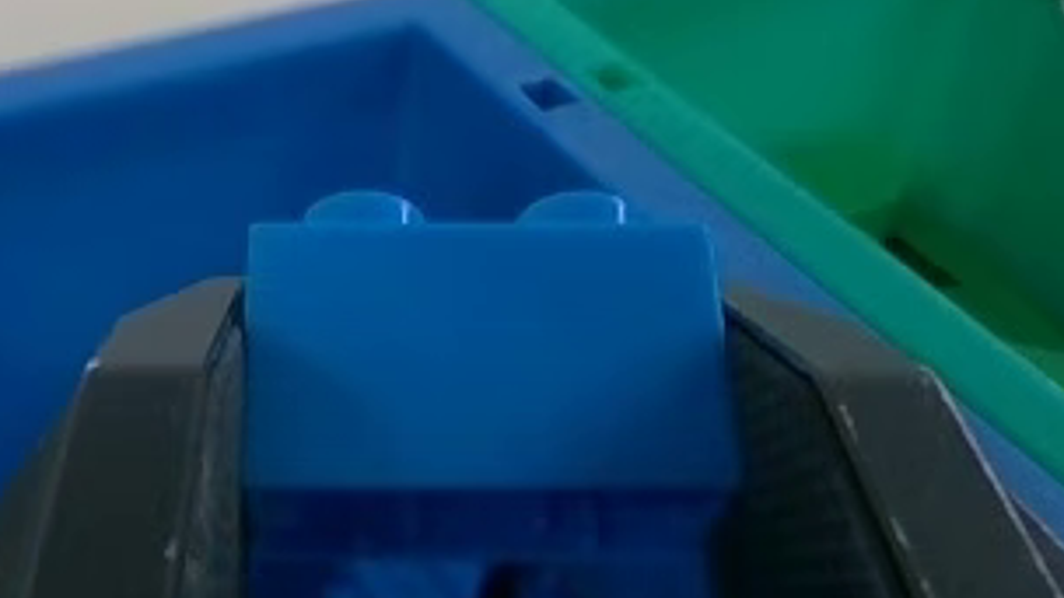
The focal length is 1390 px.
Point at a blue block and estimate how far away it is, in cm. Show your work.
Position in the image: (481, 354)
Endpoints: (250, 356), (722, 356)
Apparent span = 722 - 250 = 472 px
True span ≈ 3.1 cm
Distance from the camera = focal length × true span / apparent span = 1390 × 3.1 / 472 = 9.1 cm
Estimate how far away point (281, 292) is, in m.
0.09
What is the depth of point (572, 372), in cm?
9.0
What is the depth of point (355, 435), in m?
0.09
